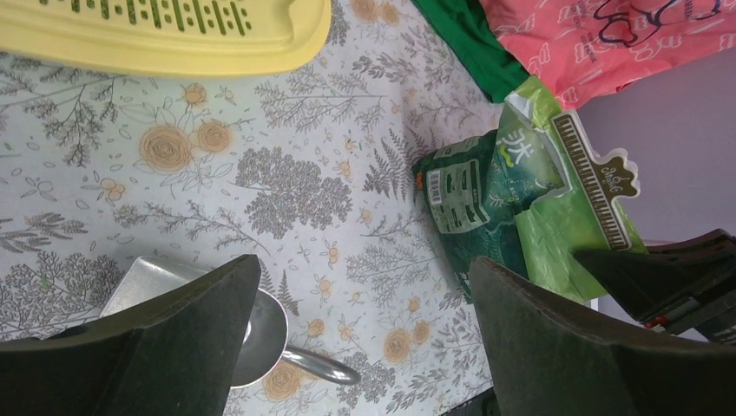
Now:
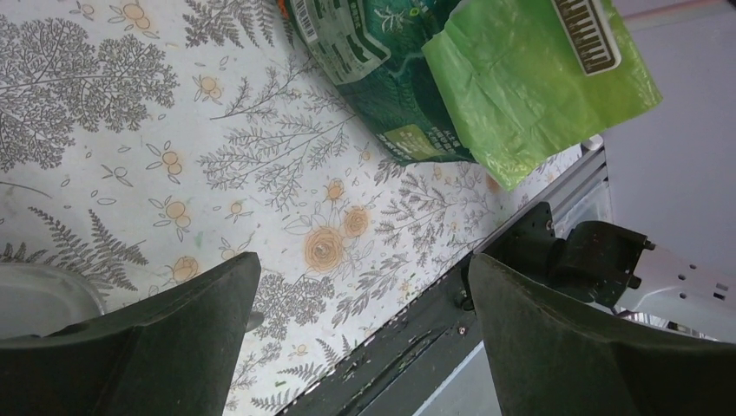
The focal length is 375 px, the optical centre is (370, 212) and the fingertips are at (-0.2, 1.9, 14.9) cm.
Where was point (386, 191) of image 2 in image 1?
[444, 317]
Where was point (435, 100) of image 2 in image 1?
[511, 252]
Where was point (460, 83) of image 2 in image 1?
[534, 240]
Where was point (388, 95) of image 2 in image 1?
[481, 245]
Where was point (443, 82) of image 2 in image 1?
[524, 237]
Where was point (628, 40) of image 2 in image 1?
[635, 234]
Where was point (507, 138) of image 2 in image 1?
[559, 280]
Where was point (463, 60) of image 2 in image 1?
[537, 227]
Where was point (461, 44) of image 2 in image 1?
[537, 219]
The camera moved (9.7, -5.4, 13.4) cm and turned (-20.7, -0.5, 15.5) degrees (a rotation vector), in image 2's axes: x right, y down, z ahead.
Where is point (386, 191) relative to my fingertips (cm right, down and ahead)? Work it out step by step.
In image 1: (444, 317)
Lens distortion: small
Corrected for the turn = (444, 317) rotated by (20.7, 0.5, -15.5) degrees = (452, 157)
Disparity in x = 452 − 386 = 66 px
Pixels from centre = 452 − 370 = 82 px
Depth = (focal length × move right − pixels from centre × move ahead) ÷ disparity = (375 × 9.7 − 82 × 13.4) ÷ 66 = (3637.5 − 1098.8) ÷ 66 = 2538.7 ÷ 66 = 38.5 cm
Right of the camera = (x − centre x) × depth ÷ focal length = (386 − 370) × 38.5 ÷ 375 = 1.6 cm
Down from the camera = (y − centre y) × depth ÷ focal length = (191 − 212) × 38.5 ÷ 375 = -2.2 cm
Offset = (right, down, depth) − fingertips = (1.6, -2.2, 38.5) − (-0.2, 1.9, 14.9) = (1.8, -4.1, 23.6) cm
Between the fingers? no
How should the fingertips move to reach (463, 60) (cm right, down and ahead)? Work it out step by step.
In image 1: (537, 227)
Lens distortion: small
Corrected for the turn = (537, 227) rotated by (20.7, 0.5, -15.5) degrees = (532, 38)
Disparity in x = 532 − 463 = 69 px
Pixels from centre = 532 − 370 = 162 px
Depth = (focal length × move right − pixels from centre × move ahead) ÷ disparity = (375 × 9.7 − 162 × 13.4) ÷ 69 = (3637.5 − 2170.8) ÷ 69 = 1466.7 ÷ 69 = 21.3 cm
Right of the camera = (x − centre x) × depth ÷ focal length = (463 − 370) × 21.3 ÷ 375 = 5.3 cm
Down from the camera = (y − centre y) × depth ÷ focal length = (60 − 212) × 21.3 ÷ 375 = -8.6 cm
Offset = (right, down, depth) − fingertips = (5.3, -8.6, 21.3) − (-0.2, 1.9, 14.9) = (5.5, -10.5, 6.4) cm
Between the fingers? no
